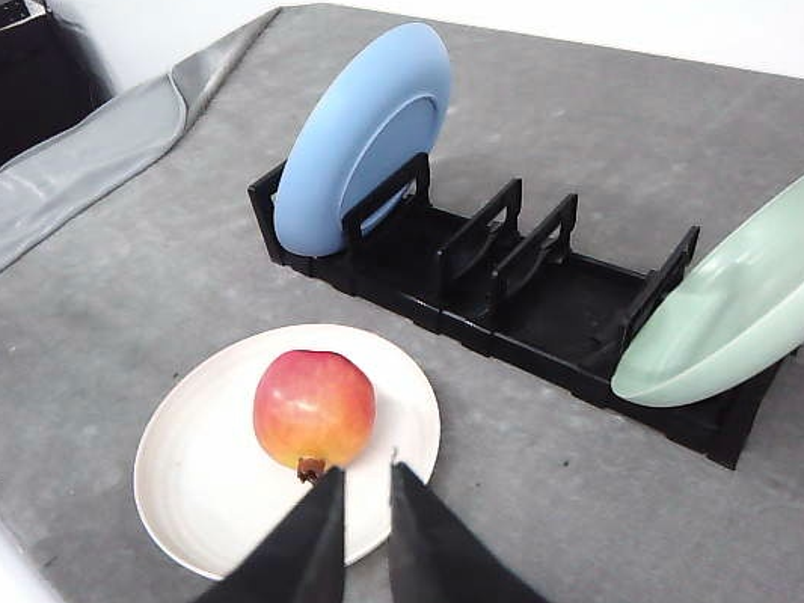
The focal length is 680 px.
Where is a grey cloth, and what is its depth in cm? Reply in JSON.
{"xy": [696, 564], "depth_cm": 37.1}
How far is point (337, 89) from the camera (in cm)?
45.5
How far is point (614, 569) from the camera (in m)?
0.376
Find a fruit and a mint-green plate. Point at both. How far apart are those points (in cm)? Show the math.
Fruit: at (314, 406), depth ~ 40.9 cm
Mint-green plate: at (761, 326), depth ~ 30.5 cm
Offset across the image ~ 21.2 cm
Depth offset = 40.9 - 30.5 = 10.4 cm
Straight-line distance = sqrt(offset across the image**2 + depth offset**2) = sqrt(21.2**2 + 10.4**2) = 23.6 cm
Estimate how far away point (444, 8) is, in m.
0.937
